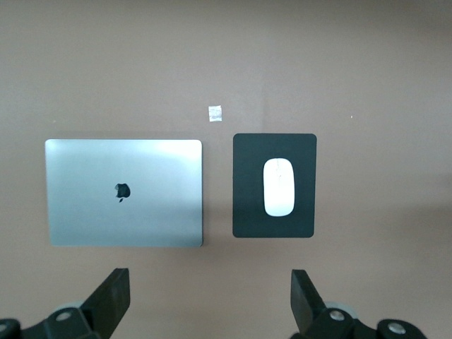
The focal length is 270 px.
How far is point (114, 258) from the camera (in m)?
0.553
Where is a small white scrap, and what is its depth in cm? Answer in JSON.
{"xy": [215, 116], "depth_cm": 52.7}
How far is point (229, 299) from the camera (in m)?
0.560
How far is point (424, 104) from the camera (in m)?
0.523
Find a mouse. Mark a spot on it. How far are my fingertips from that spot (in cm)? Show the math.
Where the fingertips would meet: at (211, 276), depth ≈ 16.4 cm
Mouse: at (278, 169), depth ≈ 53.4 cm
Ahead = object depth − fingertip depth = 53.4 − 16.4 = 37.0 cm
Right of the fingertips ≈ 10.8 cm
Down from the fingertips ≈ -6.8 cm
Total distance = √(ahead² + right² + down²) = √(37.0² + 10.8² + (-6.8)²) = 39.1 cm
